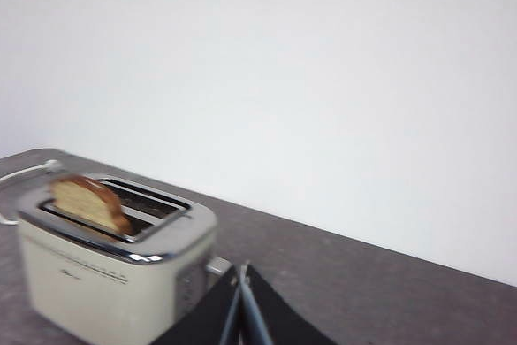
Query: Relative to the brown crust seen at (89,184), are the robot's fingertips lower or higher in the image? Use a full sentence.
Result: The robot's fingertips are lower in the image.
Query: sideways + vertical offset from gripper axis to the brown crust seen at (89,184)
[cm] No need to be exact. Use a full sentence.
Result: The alignment correction needed for the brown crust seen at (89,184) in the gripper frame is 17cm left and 8cm down.
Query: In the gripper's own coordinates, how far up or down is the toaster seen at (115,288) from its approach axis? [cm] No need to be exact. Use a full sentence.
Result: In the gripper's own frame, the vertical correction needed to align with the toaster seen at (115,288) is 18cm down.
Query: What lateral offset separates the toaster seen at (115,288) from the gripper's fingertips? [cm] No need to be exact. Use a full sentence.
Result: I need to move sideways to line up with the toaster seen at (115,288), and the move is 14cm left.
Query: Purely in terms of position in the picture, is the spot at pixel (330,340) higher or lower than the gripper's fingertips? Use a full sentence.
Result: In the picture, the spot at pixel (330,340) appears lower than the gripper's fingertips.
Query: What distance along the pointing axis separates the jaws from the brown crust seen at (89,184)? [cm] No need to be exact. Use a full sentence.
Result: The forward distance from the fingertips along the gripper's axis to the brown crust seen at (89,184) is 33cm.
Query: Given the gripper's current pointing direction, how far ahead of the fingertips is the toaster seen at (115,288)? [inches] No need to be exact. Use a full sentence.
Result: Along the tool axis, the toaster seen at (115,288) sits beyond the tool tip by 11in.
